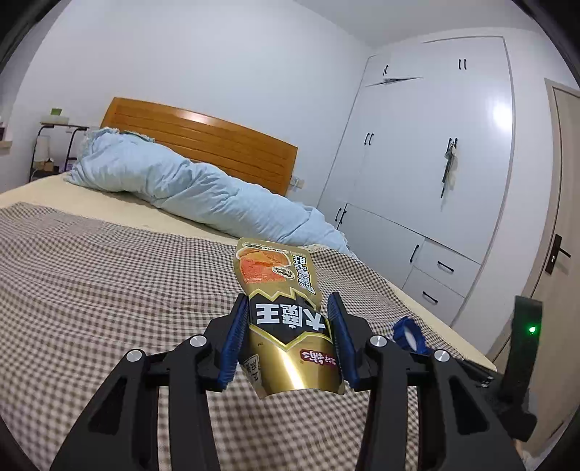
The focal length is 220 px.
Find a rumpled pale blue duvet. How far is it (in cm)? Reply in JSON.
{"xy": [188, 188], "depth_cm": 76.4}
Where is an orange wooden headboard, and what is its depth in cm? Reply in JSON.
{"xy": [203, 141], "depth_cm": 158.7}
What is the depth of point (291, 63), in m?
1.634
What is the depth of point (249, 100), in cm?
165.3
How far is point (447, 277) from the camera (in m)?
1.021
